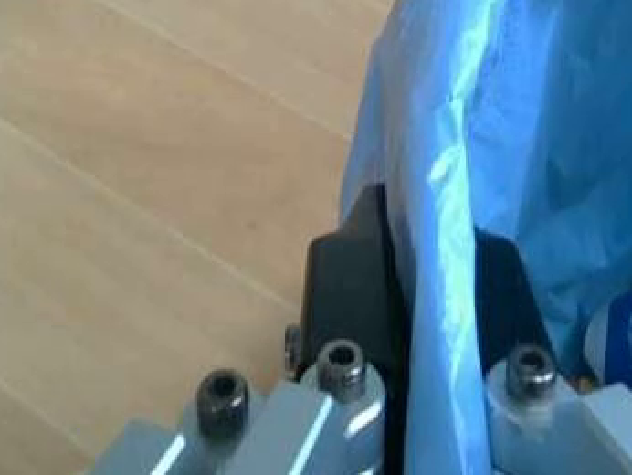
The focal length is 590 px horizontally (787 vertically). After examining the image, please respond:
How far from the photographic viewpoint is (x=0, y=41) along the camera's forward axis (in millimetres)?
588

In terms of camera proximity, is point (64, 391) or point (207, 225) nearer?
point (64, 391)

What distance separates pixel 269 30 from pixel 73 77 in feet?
0.626

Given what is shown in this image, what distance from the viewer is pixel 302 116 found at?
1.852ft

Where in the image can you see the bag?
(441, 331)

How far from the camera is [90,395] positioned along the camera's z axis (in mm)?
448

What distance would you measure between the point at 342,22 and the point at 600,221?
0.443 meters

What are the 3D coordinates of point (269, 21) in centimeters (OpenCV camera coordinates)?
(-4.8, -16.8, 61.5)

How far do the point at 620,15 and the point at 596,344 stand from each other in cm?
10.8

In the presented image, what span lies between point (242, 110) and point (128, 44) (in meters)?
0.130

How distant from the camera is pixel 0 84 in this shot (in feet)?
1.859

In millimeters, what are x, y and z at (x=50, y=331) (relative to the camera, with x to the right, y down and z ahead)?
(-203, 54, 468)

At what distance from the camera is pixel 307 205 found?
524 mm

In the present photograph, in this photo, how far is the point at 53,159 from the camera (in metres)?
0.534

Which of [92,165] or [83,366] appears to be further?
[92,165]

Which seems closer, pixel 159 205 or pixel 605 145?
pixel 605 145

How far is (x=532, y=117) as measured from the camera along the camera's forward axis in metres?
0.175

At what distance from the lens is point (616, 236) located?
0.708 feet
